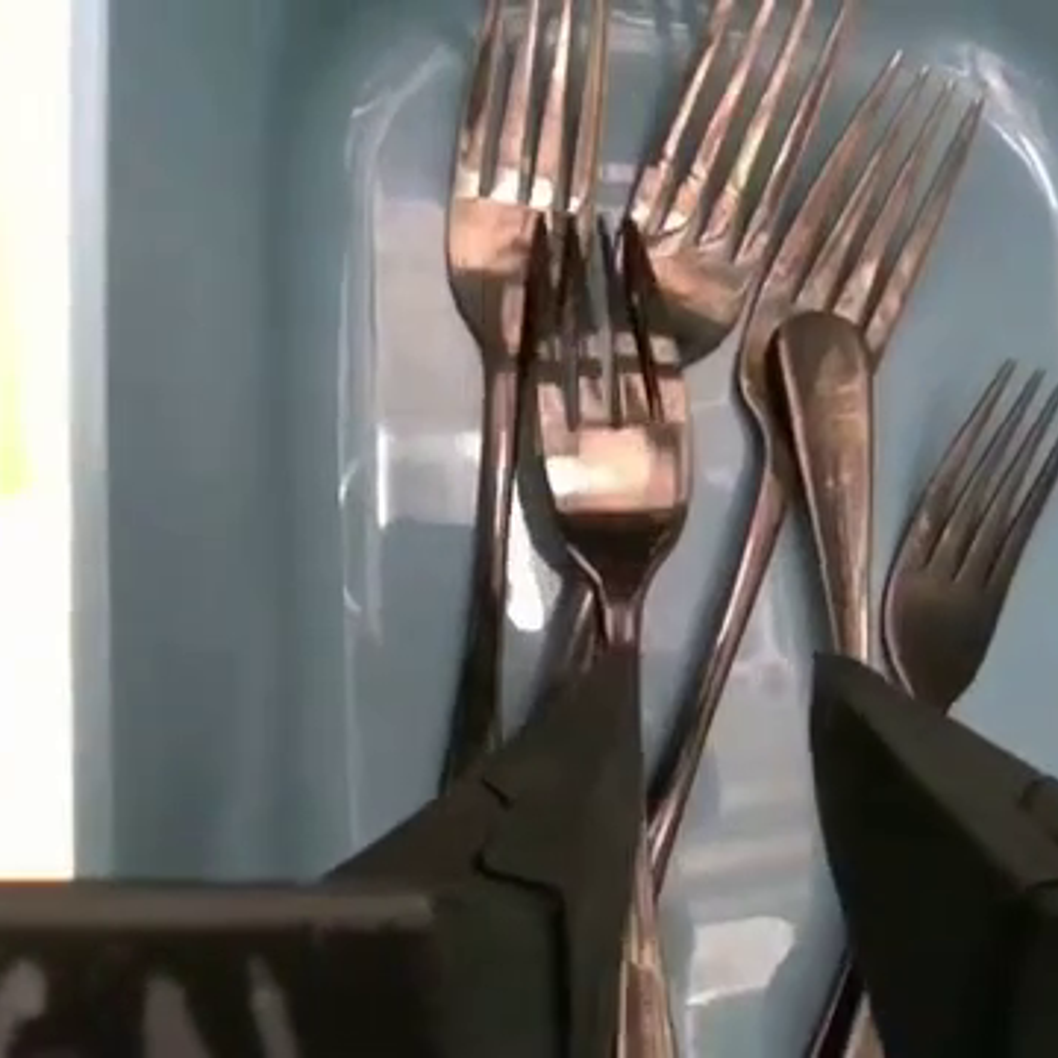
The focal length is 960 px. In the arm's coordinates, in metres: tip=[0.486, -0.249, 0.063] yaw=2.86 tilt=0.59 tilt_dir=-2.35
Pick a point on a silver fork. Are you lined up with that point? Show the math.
Silver fork: pixel (518, 186)
Going straight down, the gripper lands at: (602, 690)
Gap right in the picture ≈ -0.017 m
Gap up in the picture ≈ 0.085 m
Picture right, in the arm's axes = (cos(yaw), sin(yaw)) = (cos(2.86), sin(2.86)) = (-0.961, 0.278)
Picture up, in the arm's axes = (-sin(yaw), cos(yaw)) = (-0.278, -0.961)
Move = gap right * picture right + gap up * picture up = -0.017 * (-0.961, 0.278) + 0.085 * (-0.278, -0.961) = (-0.007, -0.086) m
New position = tip + move = (0.486, -0.249) + (-0.007, -0.086) = (0.479, -0.335) m
Distance to move = sqrt((-0.007)^2 + (-0.086)^2) = 0.086 m
Lined up (within 0.02 m)? 0.086 >= 0.02, so no
